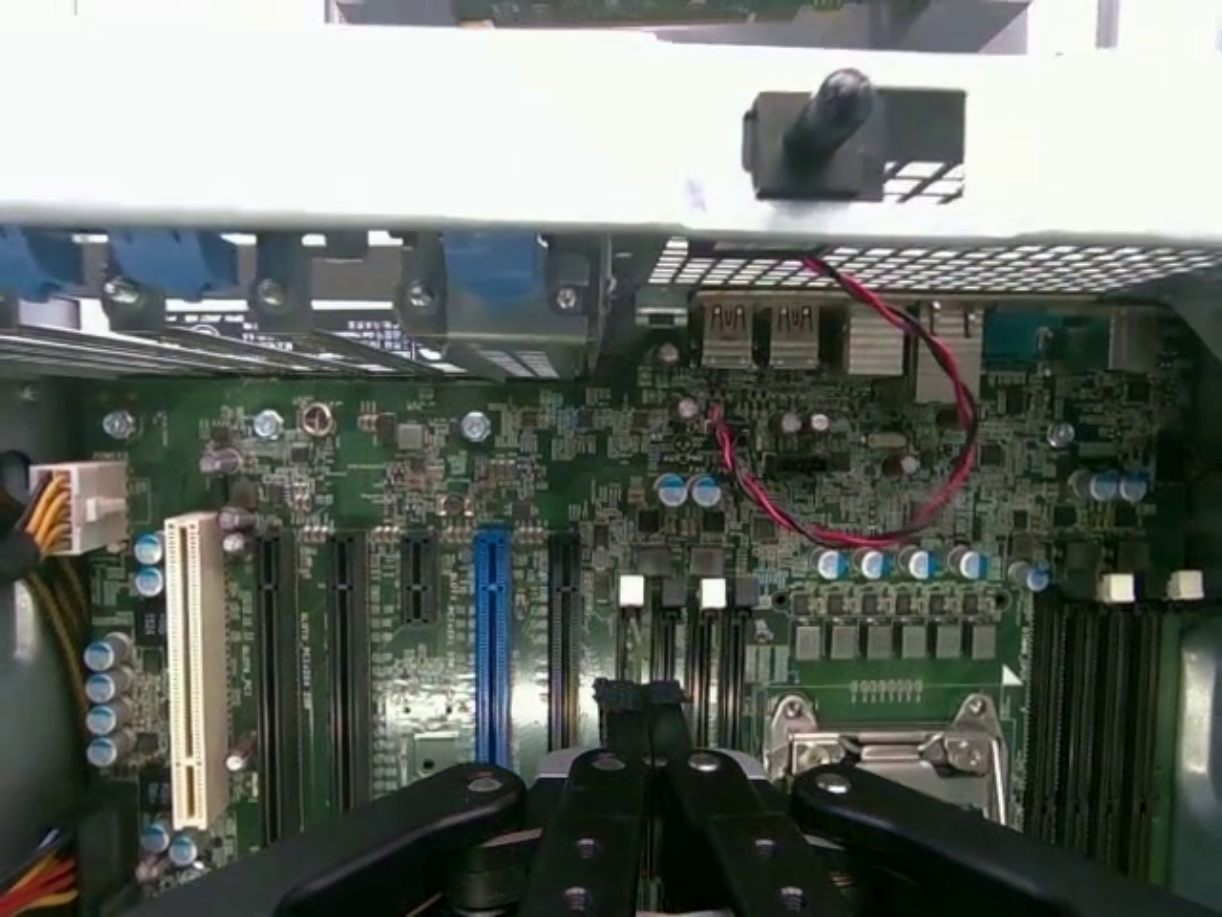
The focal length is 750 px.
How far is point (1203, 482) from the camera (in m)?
0.221
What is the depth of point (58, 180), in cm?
6.4
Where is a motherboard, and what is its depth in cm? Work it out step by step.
Position in the image: (405, 568)
Edge pixels: (95, 637), (1182, 558)
Apparent span = √((1182 - 95)² + (637 - 558)²) = 1090 px
Real span ≈ 32.4 cm
Depth = focal length × real span / apparent span = 750 × 32.4 / 1090 = 22.3 cm
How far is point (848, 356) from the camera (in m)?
0.191
